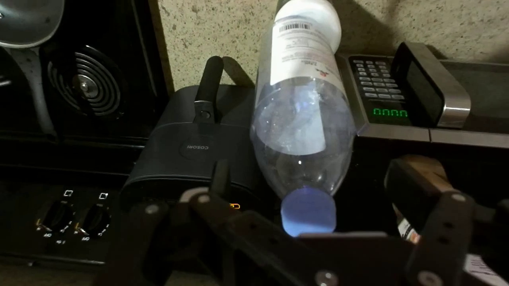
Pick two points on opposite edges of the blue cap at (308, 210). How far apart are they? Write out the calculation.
Physical size ≈ 3.1 cm
Opposite edges: (281, 214), (335, 208)
Apparent size = √((335 − 281)² + (214 − 208)²) = 54 px
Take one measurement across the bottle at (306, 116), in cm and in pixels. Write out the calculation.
Physical size ≈ 7.2 cm
Opposite edges: (252, 124), (349, 110)
Apparent size = √((349 − 252)² + (124 − 110)²) = 98 px
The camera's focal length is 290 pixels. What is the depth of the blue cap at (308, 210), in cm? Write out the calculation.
Depth = focal length × physical size / apparent size = 290 × 3.1 / 54 = 16.6 cm
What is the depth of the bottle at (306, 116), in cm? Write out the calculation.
Depth = focal length × physical size / apparent size = 290 × 7.2 / 98 = 21.3 cm
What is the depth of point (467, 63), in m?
0.53
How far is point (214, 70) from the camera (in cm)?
54.8
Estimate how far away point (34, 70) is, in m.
0.52
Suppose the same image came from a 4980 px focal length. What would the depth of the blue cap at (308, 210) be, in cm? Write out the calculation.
Depth = focal length × physical size / apparent size = 4980 × 3.1 / 54 = 285.9 cm
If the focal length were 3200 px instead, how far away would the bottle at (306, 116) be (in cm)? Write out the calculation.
Depth = focal length × physical size / apparent size = 3200 × 7.2 / 98 = 235.1 cm
